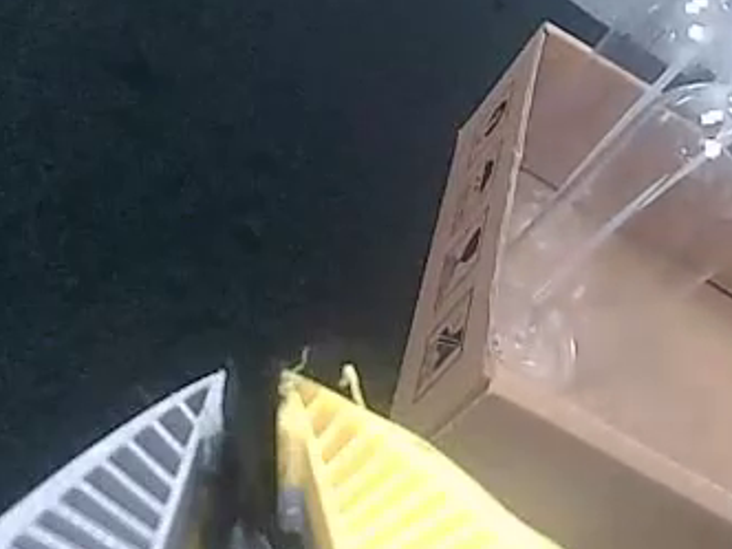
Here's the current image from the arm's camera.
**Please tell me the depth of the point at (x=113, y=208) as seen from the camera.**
26.4 centimetres

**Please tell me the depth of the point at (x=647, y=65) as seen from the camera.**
28.7 centimetres

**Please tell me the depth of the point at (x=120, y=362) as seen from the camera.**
23.6 centimetres

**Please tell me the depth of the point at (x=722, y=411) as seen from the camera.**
33.4 centimetres

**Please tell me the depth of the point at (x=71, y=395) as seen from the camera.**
22.5 centimetres

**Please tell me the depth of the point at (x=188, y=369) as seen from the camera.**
24.3 centimetres

